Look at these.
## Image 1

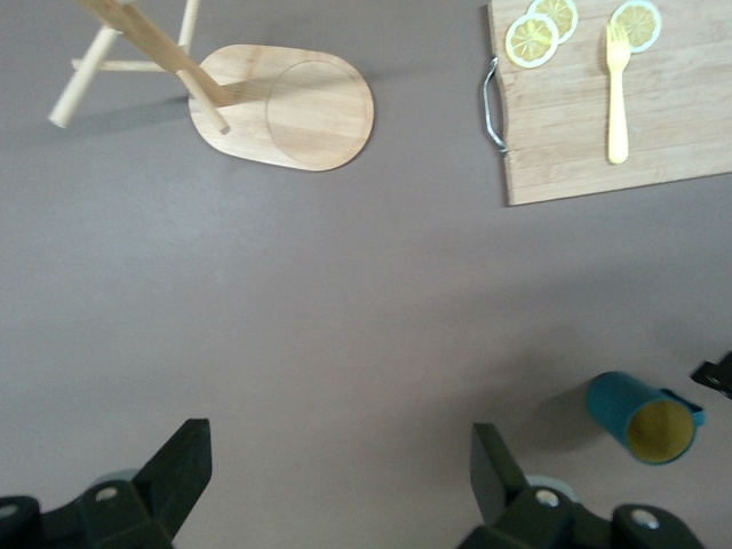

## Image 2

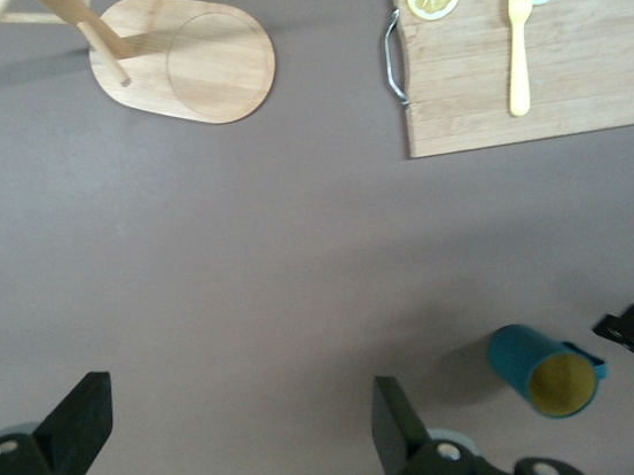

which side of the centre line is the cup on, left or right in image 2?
right
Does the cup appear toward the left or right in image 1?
right
